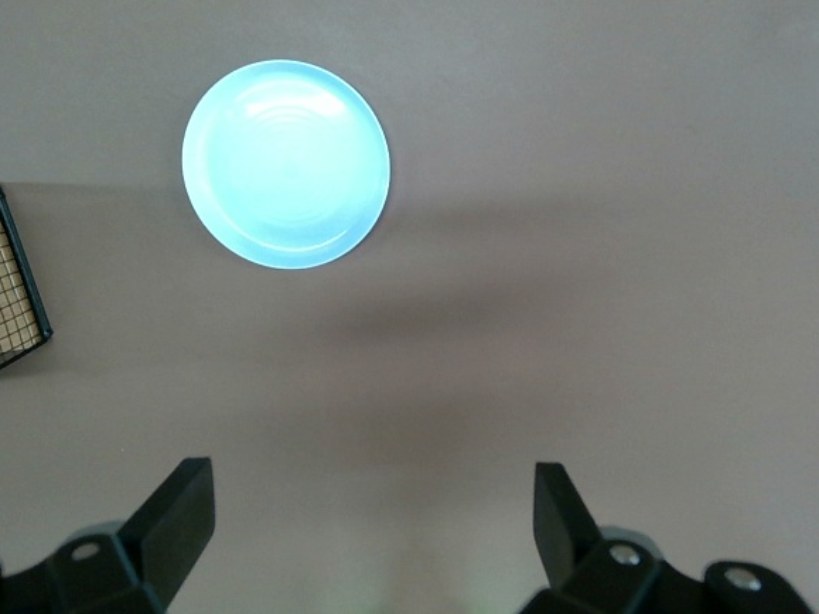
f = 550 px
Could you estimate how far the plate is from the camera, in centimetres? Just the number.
50.1
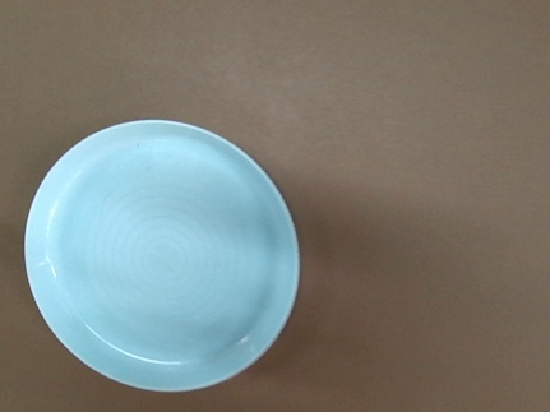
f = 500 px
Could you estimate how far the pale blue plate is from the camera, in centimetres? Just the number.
34.1
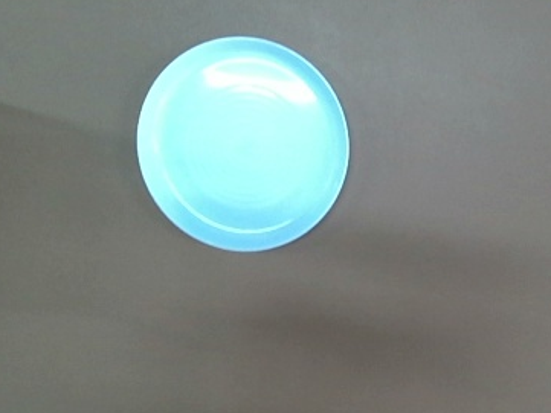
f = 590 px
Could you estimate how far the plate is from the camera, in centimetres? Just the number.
53.2
